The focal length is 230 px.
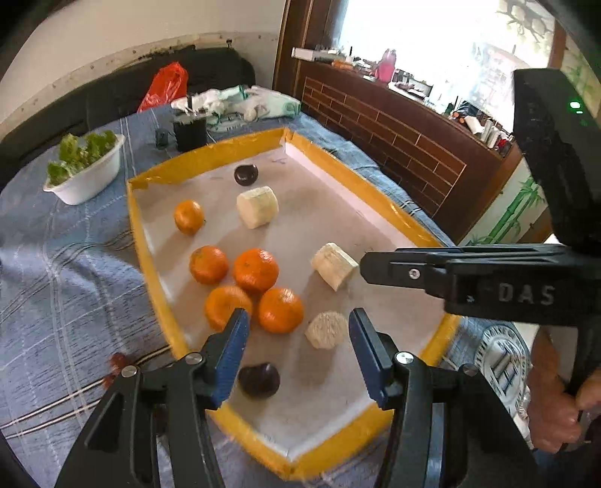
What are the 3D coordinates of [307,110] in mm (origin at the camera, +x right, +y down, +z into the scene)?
(47, -816, 1143)

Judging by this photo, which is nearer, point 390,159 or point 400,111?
point 400,111

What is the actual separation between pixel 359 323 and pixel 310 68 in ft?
4.43

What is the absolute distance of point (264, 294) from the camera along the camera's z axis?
0.17 metres

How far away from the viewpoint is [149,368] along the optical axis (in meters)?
0.14

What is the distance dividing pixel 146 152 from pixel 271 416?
408 mm

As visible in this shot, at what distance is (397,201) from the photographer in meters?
0.30

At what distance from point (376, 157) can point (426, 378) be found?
1.00m

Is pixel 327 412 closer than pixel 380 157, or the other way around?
pixel 327 412

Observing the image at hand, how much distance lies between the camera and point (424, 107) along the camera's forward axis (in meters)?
0.62

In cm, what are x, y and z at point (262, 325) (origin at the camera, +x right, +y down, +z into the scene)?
(-2.7, 5.4, 16.4)

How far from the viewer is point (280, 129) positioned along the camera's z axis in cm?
30.0

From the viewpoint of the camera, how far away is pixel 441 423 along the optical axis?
13.1cm

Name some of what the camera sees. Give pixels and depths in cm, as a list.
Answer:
- black box [190,133]: 30.5 cm
- yellow-rimmed tray [157,240]: 21.0 cm
- red bag [165,88]: 66.6 cm
- lone orange [188,217]: 20.5 cm
- brick-patterned partition [394,149]: 81.6 cm

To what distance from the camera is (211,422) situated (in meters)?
0.13

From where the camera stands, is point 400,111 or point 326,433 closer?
point 326,433

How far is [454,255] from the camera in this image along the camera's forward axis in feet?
0.26

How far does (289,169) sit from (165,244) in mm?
191
